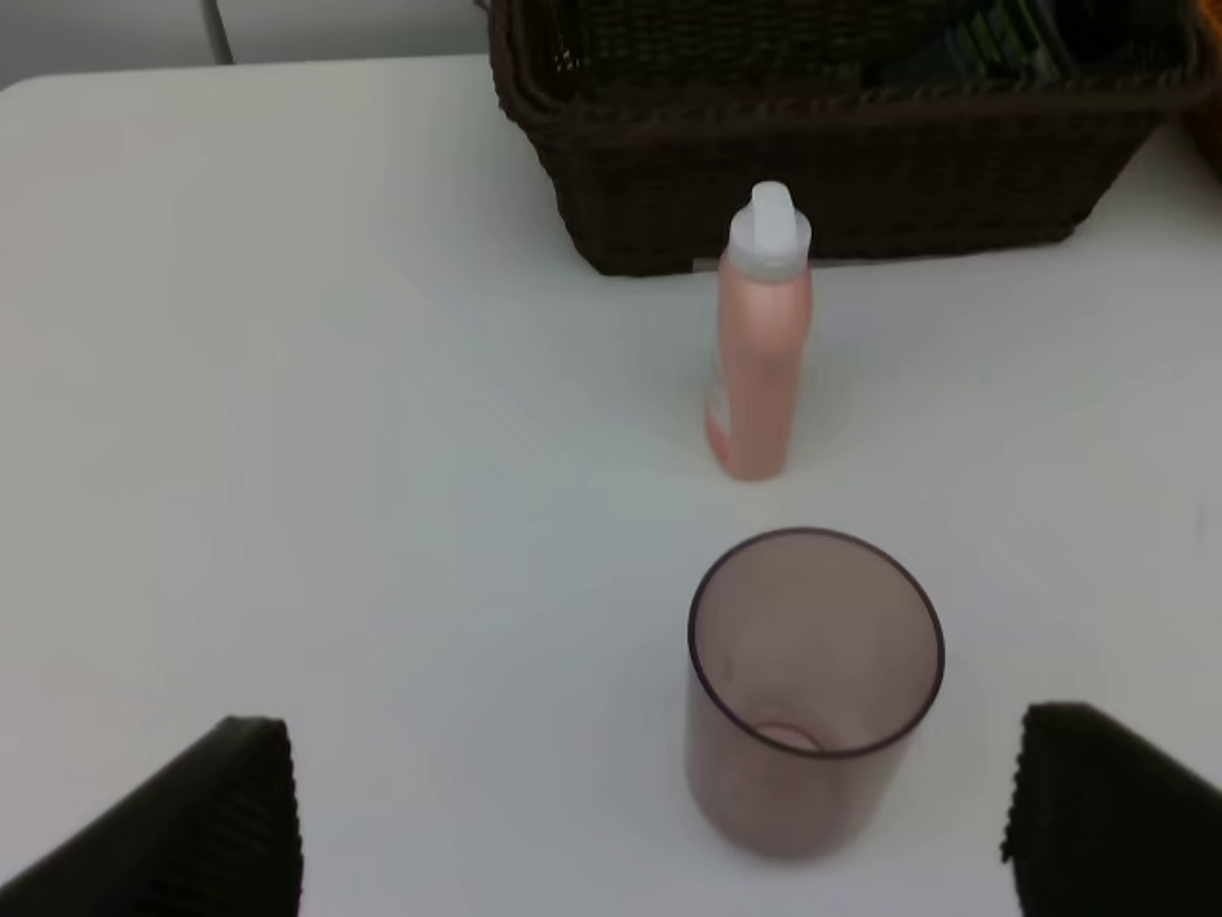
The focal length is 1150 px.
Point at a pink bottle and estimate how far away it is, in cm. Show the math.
Location: (766, 310)
Endpoints: (718, 326), (807, 335)
Apparent size = √((807 − 718)² + (335 − 326)²) = 89 px
Real size ≈ 3.2 cm
Distance from the camera = focal length × real size ÷ apparent size = 1150 × 3.2 ÷ 89 = 41.3 cm
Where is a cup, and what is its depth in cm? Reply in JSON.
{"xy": [816, 648], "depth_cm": 37.0}
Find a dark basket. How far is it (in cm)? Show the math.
Location: (655, 125)
Endpoints: (529, 137), (1146, 137)
Apparent size = 1146 − 529 = 617 px
Real size ≈ 25.3 cm
Distance from the camera = focal length × real size ÷ apparent size = 1150 × 25.3 ÷ 617 = 47.2 cm
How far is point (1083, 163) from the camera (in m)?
0.490
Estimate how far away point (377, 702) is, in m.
0.405
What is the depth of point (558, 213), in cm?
56.0
